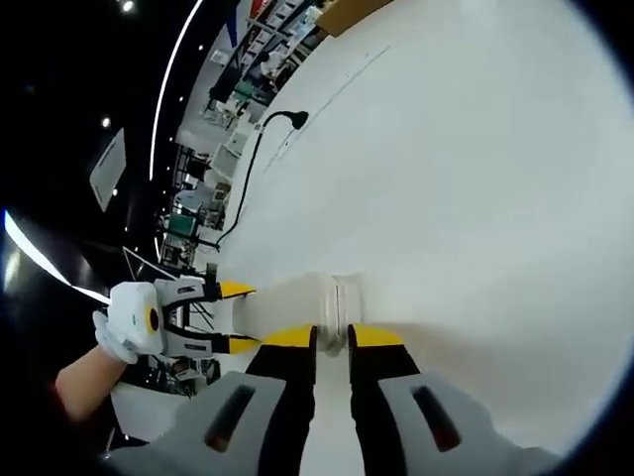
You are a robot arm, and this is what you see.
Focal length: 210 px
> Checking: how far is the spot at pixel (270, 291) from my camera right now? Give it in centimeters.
19.9
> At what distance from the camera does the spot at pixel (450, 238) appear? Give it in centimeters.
10.8
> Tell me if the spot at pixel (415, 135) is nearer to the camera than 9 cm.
no
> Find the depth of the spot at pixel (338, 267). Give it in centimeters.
17.8
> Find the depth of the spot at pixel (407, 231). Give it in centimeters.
13.3
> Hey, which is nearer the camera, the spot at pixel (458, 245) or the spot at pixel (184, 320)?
spot at pixel (458, 245)
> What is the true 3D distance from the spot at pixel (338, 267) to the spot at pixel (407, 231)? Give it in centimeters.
7.0
